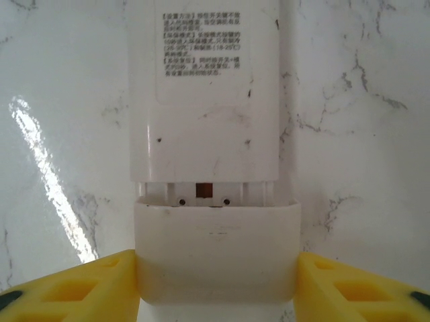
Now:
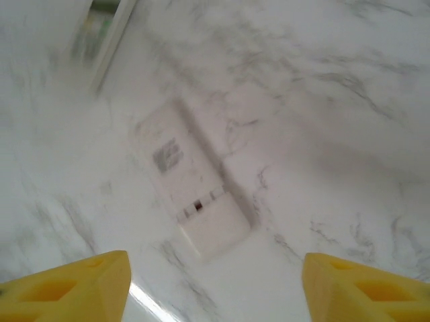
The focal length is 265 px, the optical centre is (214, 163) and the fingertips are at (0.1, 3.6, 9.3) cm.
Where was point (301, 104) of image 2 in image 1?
out of view
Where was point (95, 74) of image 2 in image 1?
out of view
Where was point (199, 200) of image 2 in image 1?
[213, 185]
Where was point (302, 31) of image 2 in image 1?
out of view
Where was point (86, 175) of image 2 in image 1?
out of view
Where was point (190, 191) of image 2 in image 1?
[206, 156]
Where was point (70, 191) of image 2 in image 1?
out of view
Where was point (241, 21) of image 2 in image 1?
out of view
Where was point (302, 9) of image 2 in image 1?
out of view
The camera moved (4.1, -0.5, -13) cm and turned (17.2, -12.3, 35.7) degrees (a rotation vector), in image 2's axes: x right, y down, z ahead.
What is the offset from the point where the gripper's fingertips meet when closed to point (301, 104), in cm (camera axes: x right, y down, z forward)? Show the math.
Same point in image 1: out of view, so can't triangulate
Depth ~ 22.1 cm
Right of the camera = (x - centre x) * depth / focal length = (301 - 214) * 22.1 / 265 = 7.3 cm
Down from the camera = (y - centre y) * depth / focal length = (104 - 163) * 22.1 / 265 = -4.9 cm
Offset = (right, down, depth) - fingertips = (7.3, -4.9, 22.1) - (0.1, 3.6, 9.3) = (7.2, -8.5, 12.8) cm
If I closed now, would that point be between the fingertips? no
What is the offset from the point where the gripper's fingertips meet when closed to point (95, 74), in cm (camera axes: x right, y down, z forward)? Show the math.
Same point in image 1: out of view, so can't triangulate
Depth ~ 27.2 cm
Right of the camera = (x - centre x) * depth / focal length = (95 - 214) * 27.2 / 265 = -12.2 cm
Down from the camera = (y - centre y) * depth / focal length = (74 - 163) * 27.2 / 265 = -9.1 cm
Offset = (right, down, depth) - fingertips = (-12.2, -9.1, 27.2) - (0.1, 3.6, 9.3) = (-12.3, -12.7, 17.9) cm
If I closed now, would that point be between the fingertips? no
